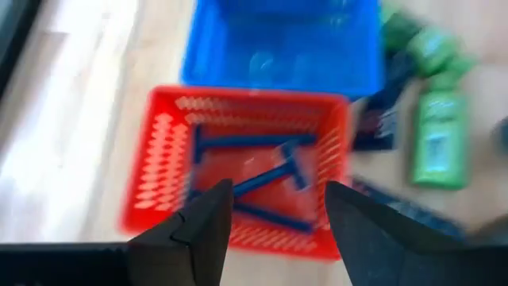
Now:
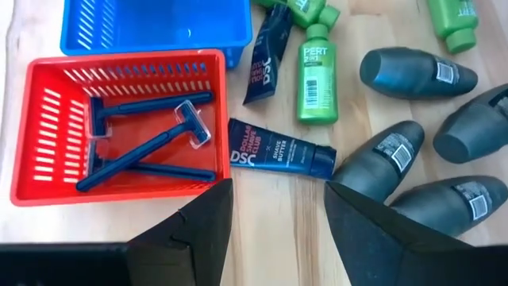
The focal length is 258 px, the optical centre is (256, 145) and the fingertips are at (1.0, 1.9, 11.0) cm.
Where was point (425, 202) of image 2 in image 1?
out of view
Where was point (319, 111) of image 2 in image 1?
[443, 175]
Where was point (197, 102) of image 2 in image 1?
[298, 143]
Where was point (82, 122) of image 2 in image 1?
[182, 148]
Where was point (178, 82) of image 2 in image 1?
[285, 121]
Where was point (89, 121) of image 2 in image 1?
[191, 149]
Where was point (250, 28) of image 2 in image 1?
[383, 77]
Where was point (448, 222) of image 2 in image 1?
out of view
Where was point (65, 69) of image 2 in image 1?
[180, 98]
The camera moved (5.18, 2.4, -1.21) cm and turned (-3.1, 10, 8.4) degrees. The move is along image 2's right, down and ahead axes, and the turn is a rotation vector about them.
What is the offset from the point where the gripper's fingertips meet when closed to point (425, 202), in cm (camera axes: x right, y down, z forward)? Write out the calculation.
Match in image 1: out of view, so can't triangulate
Depth ≈ 20.1 cm
Right of the camera ≈ 13.4 cm
Down from the camera ≈ 4.5 cm
Offset = (right, down, depth) - fingertips = (13.4, 4.5, 20.1) - (1.0, 1.9, 11.0) = (12.4, 2.6, 9.1) cm
Between the fingers? no
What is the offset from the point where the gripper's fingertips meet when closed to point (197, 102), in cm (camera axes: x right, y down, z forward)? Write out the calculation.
Match in image 1: (298, 143)
Lens distortion: small
Without the rotation = (298, 143) rotated by (3.1, -10, -8.4) degrees = (251, 126)
Shift in x = 251 - 197 = 54 px
Pixels from centre = 251 - 256 = -5 px
Depth = (focal length · move right - pixels from centre · move ahead) / shift = (258 · 5.18 - (-5) · (-1.21)) / 54 = (1336.44 - 6.05) / 54 = 1330.39 / 54 = 24.6 cm
Right of the camera = (x - centre x) · depth / focal length = (197 - 256) · 24.6 / 258 = -5.6 cm
Down from the camera = (y - centre y) · depth / focal length = (102 - 145) · 24.6 / 258 = -4.1 cm
Offset = (right, down, depth) - fingertips = (-5.6, -4.1, 24.6) - (1.0, 1.9, 11.0) = (-6.6, -6.0, 13.6) cm
Between the fingers? no
